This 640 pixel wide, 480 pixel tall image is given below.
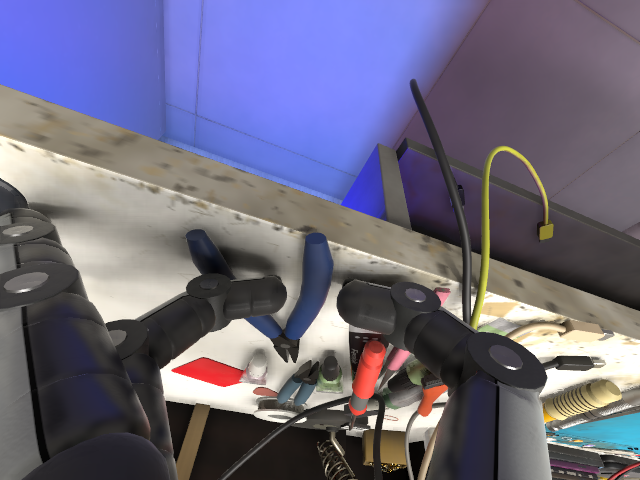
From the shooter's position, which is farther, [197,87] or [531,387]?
[197,87]

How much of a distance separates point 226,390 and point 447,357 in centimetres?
27.2

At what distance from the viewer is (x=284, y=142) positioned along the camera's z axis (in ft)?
2.99

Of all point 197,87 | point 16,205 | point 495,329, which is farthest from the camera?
point 197,87

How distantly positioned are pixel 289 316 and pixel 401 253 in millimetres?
69

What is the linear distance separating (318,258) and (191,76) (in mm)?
893

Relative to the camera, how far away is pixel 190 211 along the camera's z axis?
10.4 centimetres

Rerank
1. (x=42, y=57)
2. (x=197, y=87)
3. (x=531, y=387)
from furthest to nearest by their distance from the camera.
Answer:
1. (x=197, y=87)
2. (x=42, y=57)
3. (x=531, y=387)

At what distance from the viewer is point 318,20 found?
0.67 m

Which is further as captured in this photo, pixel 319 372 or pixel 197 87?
pixel 197 87

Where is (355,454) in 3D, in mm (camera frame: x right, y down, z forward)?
(54, 327, 431)

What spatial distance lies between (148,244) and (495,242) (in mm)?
273

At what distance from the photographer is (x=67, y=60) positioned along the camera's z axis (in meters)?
0.45

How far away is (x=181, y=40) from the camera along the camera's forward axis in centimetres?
72.2

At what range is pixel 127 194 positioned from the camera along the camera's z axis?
100mm

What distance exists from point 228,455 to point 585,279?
0.44 metres

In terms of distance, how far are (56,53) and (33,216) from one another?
0.53 m

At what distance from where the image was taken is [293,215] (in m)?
0.11

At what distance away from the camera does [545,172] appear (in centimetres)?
92.4

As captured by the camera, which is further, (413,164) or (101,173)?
(413,164)

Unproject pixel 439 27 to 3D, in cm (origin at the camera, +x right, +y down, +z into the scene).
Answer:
(28.1, -49.9, 66.4)

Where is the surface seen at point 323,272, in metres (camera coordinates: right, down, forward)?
(0.001, 0.013, 0.112)

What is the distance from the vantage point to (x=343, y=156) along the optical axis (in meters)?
0.93
